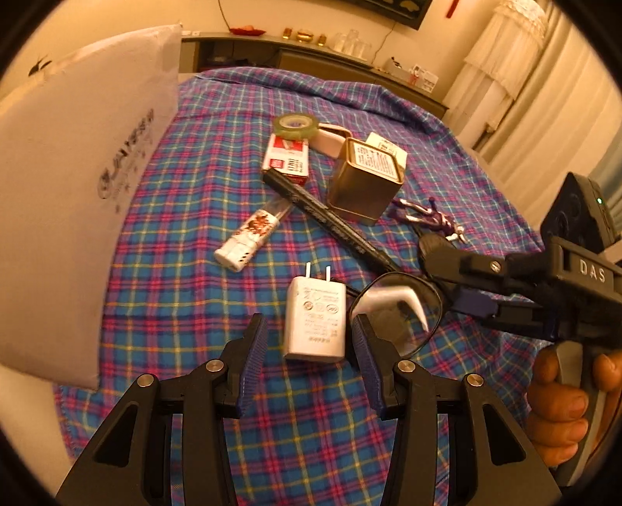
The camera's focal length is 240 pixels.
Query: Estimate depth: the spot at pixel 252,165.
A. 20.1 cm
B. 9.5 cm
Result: A. 20.1 cm
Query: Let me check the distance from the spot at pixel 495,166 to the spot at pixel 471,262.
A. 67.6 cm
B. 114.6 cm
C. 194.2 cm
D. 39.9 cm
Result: C. 194.2 cm
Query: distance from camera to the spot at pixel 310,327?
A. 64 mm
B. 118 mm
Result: B. 118 mm
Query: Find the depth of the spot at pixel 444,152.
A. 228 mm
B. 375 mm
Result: B. 375 mm
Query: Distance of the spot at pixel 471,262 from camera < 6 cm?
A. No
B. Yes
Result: A. No
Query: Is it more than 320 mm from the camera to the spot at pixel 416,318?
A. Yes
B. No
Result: B. No
